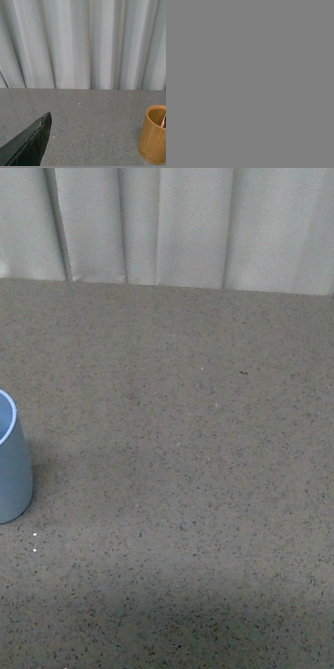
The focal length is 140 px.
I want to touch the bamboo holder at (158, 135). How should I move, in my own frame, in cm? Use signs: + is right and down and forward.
+13.2, +17.7, +12.9

